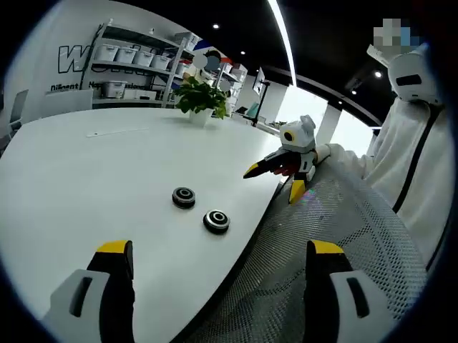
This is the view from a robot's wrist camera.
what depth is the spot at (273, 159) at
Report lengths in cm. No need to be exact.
About 35 centimetres.
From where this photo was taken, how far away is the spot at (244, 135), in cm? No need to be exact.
It's about 121 centimetres away.
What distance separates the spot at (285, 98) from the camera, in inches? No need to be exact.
189 inches.
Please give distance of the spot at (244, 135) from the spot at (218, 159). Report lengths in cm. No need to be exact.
Looks like 73 centimetres.
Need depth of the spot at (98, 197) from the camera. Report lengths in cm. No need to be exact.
Approximately 21 centimetres.
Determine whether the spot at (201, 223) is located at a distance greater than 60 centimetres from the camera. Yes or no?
No
